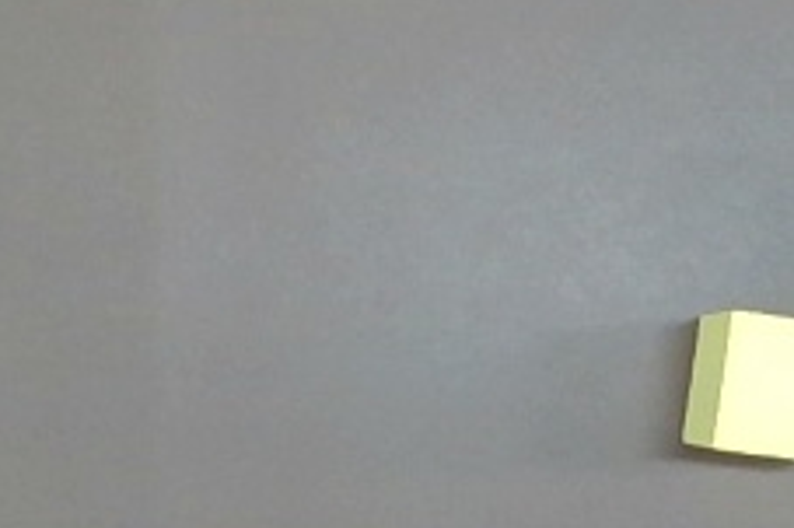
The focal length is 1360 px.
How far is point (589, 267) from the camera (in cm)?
64.6
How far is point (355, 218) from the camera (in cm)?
64.3
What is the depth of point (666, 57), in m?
0.639
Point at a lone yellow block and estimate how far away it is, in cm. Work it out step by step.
Location: (778, 389)
Edges: (763, 458), (783, 316)
Apparent span = √((783 − 763)² + (458 − 316)²) = 143 px
Physical span ≈ 6.3 cm
Distance from the camera = focal length × physical span / apparent span = 1360 × 6.3 / 143 = 59.9 cm
